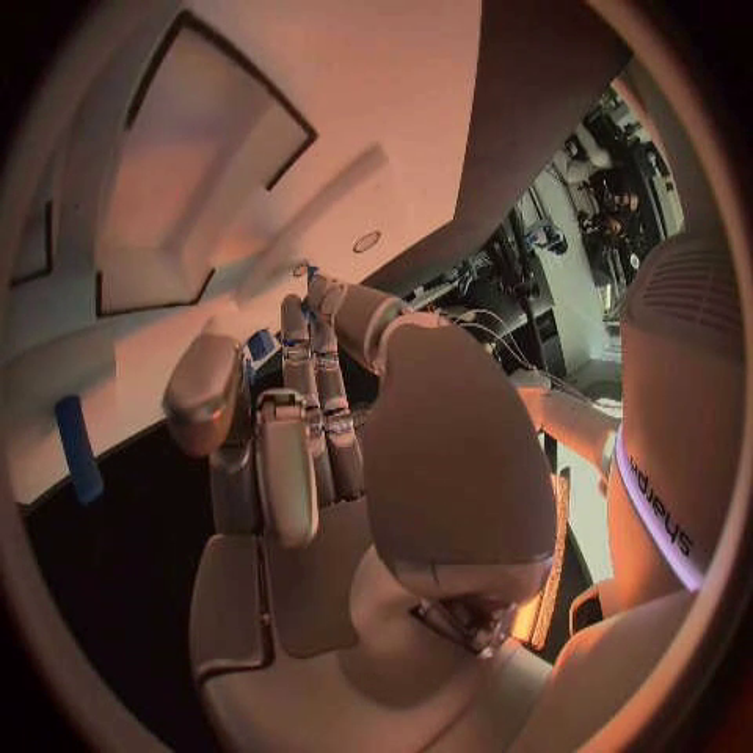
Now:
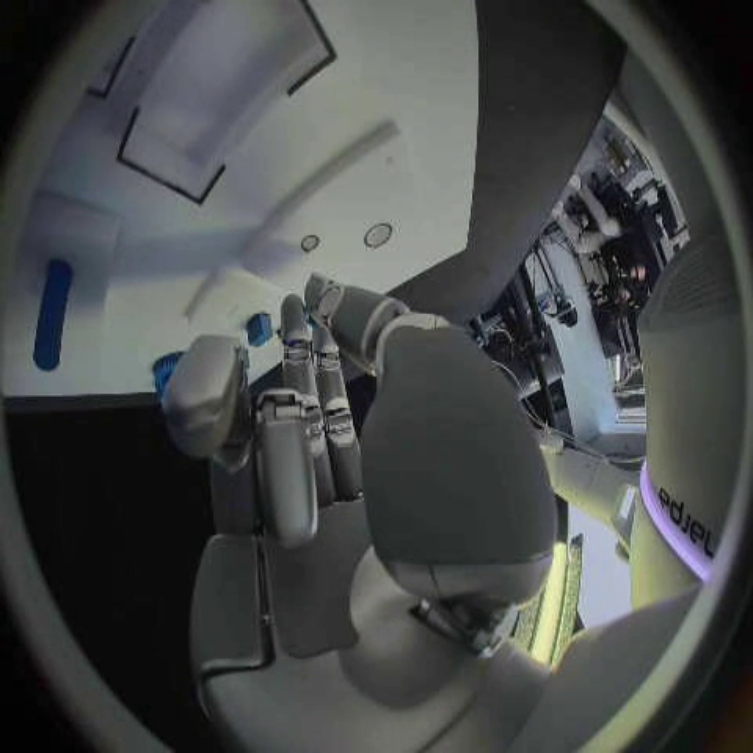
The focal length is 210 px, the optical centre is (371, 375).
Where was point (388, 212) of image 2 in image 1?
[376, 223]
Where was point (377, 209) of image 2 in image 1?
[365, 223]
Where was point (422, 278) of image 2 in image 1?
[410, 250]
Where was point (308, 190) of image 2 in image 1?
[296, 232]
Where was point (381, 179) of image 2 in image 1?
[370, 200]
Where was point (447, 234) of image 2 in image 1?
[435, 215]
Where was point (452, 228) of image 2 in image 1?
[439, 208]
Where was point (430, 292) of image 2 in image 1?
[419, 258]
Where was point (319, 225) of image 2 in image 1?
[309, 249]
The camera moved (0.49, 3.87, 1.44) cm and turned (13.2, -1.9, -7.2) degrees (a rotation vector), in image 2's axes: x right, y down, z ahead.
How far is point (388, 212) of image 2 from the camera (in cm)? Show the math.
Match in image 1: (376, 223)
Lens distortion: too large to triangulate
Depth: about 12.6 cm
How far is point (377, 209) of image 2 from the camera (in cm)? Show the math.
Match in image 1: (365, 223)
Lens distortion: too large to triangulate
Depth: about 12.0 cm
